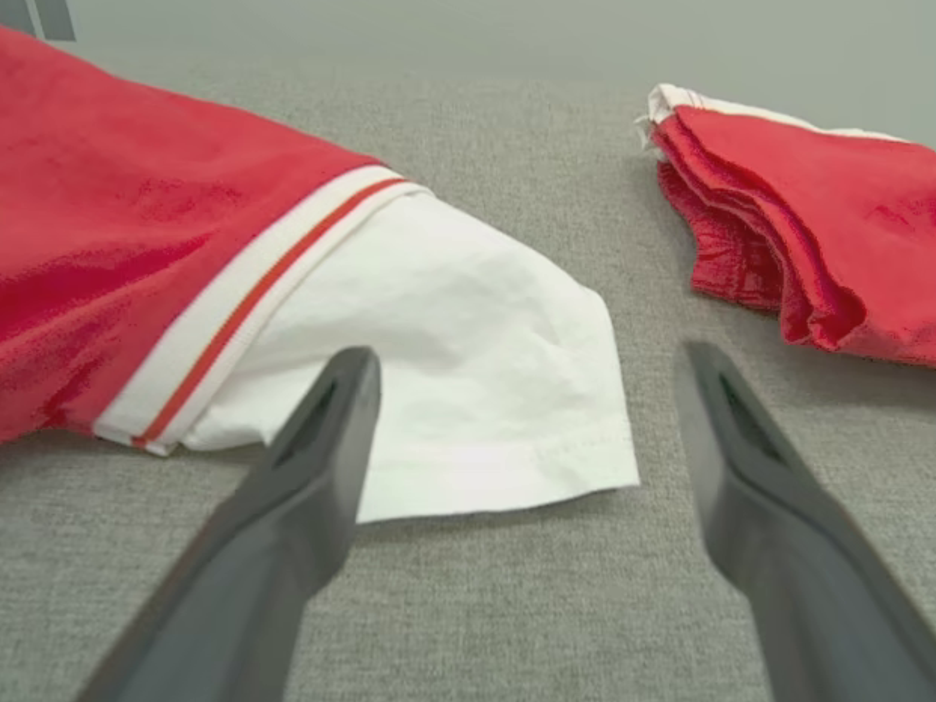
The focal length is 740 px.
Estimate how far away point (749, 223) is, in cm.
24.5
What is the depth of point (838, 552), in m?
0.072
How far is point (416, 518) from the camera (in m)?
0.186
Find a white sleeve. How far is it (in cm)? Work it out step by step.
Location: (504, 434)
Opposite edges: (281, 306), (619, 486)
Size in pixels = √((619 − 281)² + (486 − 306)²) = 383 px
True size ≈ 9.6 cm
Depth = focal length × true size / size in pixels = 740 × 9.6 / 383 = 18.5 cm
